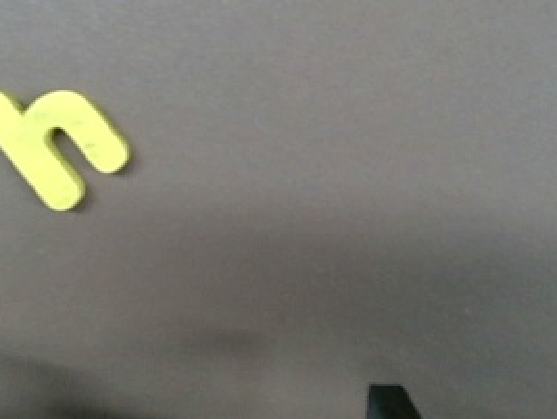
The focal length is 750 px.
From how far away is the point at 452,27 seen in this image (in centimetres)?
18.1

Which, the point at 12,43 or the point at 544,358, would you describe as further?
the point at 544,358

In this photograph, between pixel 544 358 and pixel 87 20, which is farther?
pixel 544 358

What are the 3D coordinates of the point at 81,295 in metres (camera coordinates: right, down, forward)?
(-0.049, 0.021, 0.185)

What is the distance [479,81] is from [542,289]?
0.054 meters

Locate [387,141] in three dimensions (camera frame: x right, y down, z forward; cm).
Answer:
(2.6, -1.7, 18.4)

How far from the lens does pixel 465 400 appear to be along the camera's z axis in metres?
0.196

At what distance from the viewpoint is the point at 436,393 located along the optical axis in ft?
0.640

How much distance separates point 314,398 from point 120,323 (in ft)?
0.171

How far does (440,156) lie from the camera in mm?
186

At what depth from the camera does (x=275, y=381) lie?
0.629ft

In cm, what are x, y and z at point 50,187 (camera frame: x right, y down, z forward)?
(-5.5, -0.5, 17.5)

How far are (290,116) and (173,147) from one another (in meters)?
0.030

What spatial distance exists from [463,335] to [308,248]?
44 millimetres

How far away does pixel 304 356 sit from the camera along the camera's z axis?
19.1 centimetres

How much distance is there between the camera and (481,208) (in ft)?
0.619

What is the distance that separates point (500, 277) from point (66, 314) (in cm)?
10.8

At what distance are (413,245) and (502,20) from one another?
0.193ft

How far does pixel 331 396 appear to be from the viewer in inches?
7.61

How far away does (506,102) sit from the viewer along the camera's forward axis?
18.5 centimetres
